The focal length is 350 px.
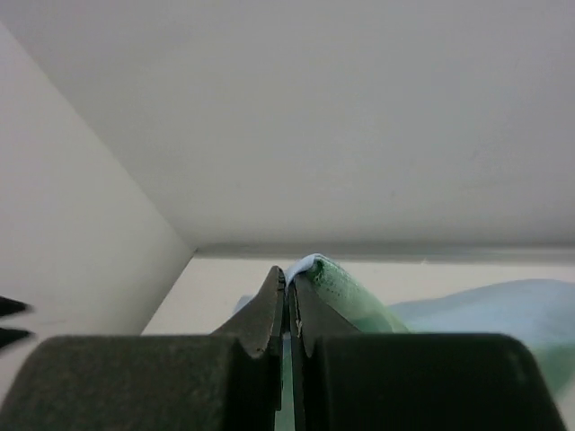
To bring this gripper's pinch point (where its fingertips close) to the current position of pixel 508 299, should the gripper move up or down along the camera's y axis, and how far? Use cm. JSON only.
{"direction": "down", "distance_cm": 12.4}

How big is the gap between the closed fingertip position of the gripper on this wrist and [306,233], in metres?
0.787

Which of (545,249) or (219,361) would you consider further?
(545,249)

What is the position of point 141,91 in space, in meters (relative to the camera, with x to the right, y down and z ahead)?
(-0.343, -0.289, 0.800)

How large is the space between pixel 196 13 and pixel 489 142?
21.93 inches

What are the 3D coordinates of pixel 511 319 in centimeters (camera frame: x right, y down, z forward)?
(38.0, 17.5, 60.5)

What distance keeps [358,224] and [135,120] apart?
0.610m

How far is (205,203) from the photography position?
3.318ft

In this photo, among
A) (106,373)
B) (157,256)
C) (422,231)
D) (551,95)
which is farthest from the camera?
(157,256)

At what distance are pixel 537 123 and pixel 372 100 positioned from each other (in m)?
0.259

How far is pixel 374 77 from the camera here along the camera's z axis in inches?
23.13

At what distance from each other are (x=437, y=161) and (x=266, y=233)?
50.6cm

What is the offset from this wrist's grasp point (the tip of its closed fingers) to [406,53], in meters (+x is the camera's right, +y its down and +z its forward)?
(0.179, -0.278, 0.394)

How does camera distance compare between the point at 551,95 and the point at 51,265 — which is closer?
the point at 551,95

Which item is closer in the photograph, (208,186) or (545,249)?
(545,249)

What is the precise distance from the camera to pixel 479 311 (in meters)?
0.637

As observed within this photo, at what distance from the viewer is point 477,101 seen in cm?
55.5

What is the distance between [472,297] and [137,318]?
90.7 cm

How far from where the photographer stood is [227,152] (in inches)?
32.86

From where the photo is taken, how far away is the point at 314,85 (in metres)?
0.637

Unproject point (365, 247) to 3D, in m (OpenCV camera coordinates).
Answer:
(0.179, 0.072, 0.864)

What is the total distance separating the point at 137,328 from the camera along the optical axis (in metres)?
1.052

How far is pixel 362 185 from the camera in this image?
2.488 ft

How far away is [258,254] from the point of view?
3.309 ft

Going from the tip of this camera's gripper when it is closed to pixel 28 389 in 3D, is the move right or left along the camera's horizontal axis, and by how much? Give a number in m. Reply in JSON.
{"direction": "left", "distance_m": 0.021}

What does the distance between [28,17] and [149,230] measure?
603 mm

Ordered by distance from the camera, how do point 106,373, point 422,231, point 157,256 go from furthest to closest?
point 157,256
point 422,231
point 106,373
